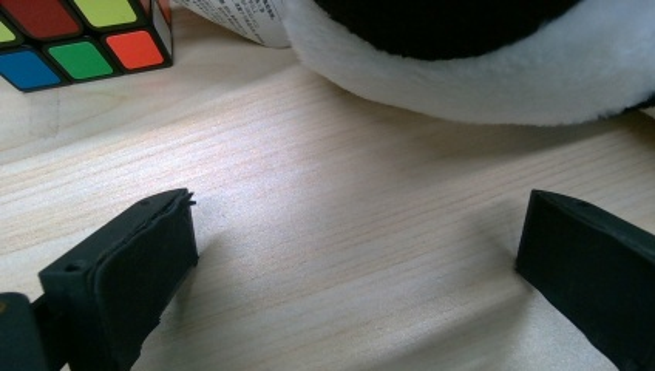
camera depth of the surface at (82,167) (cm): 11.3
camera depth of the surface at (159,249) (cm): 7.1
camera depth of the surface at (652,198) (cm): 10.9
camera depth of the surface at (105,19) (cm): 10.6
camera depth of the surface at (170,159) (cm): 11.4
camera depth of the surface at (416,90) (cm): 7.6
